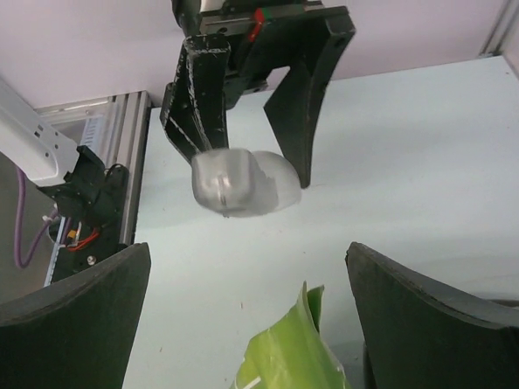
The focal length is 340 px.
Prompt: How far would the fingers have to move in a straight line to touch the green bag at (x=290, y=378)?
Response: About 127 mm.

